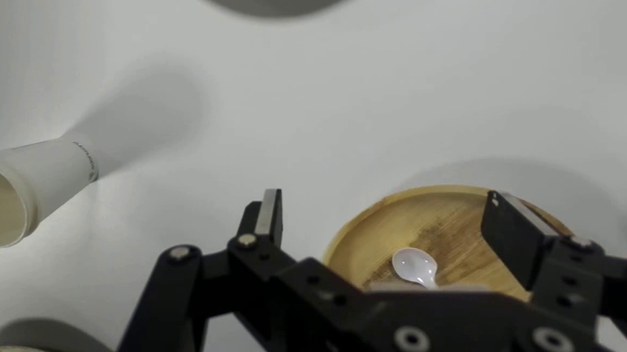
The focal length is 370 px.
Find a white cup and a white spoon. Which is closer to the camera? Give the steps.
White cup: at (26, 178), depth ~ 30.1 cm
White spoon: at (415, 266), depth ~ 35.3 cm
Comparison: 30.1 < 35.3
Closer to the camera: white cup
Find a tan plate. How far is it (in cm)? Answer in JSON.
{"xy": [427, 217], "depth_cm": 35.1}
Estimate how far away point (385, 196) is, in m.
0.35
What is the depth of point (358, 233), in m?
0.36
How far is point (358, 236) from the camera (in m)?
0.36
